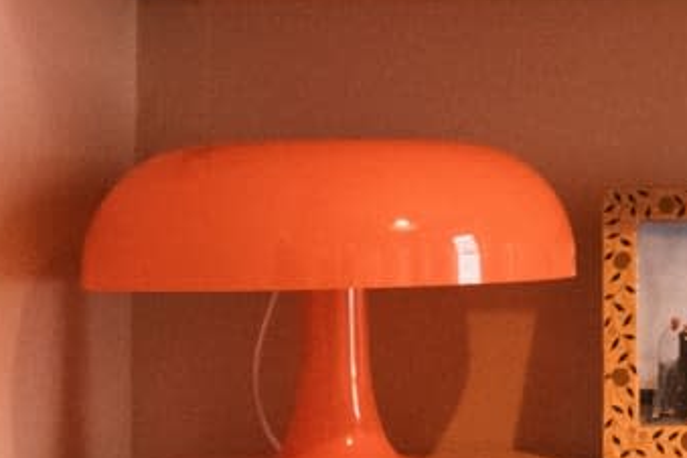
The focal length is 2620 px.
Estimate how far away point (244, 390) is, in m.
1.88
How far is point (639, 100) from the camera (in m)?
1.88
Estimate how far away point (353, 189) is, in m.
1.61
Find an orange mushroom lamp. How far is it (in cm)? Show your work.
Position in the image: (325, 260)
Endpoints: (82, 266), (574, 260)
Apparent span = sqrt((574 - 82)**2 + (266 - 260)**2) = 492 px
Real span ~ 30.6 cm
Depth = focal length * real span / apparent span = 2620 * 30.6 / 492 = 163.0 cm
